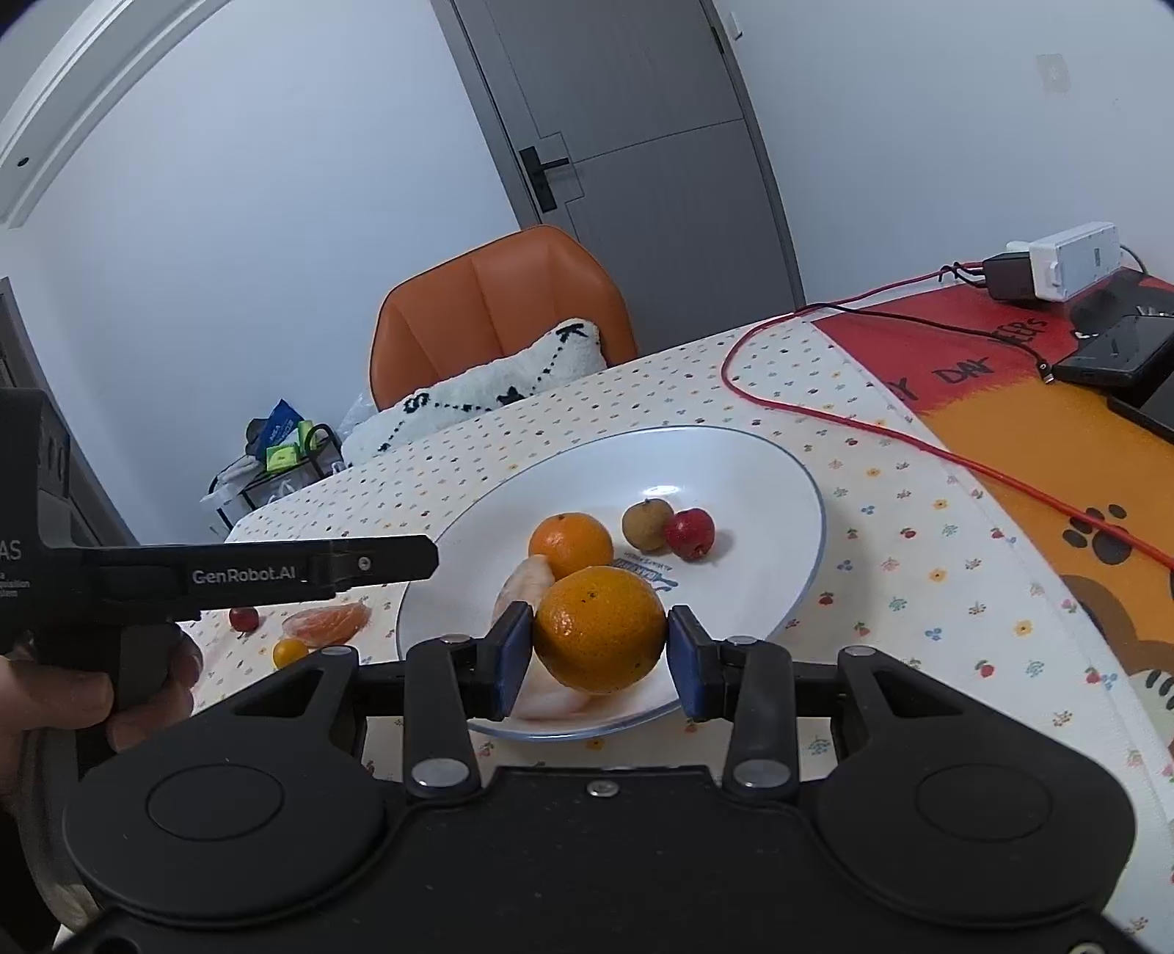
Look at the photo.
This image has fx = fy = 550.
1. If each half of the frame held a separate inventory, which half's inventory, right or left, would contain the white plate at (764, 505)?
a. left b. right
b.
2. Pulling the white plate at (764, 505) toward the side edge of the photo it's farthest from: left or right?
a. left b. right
a.
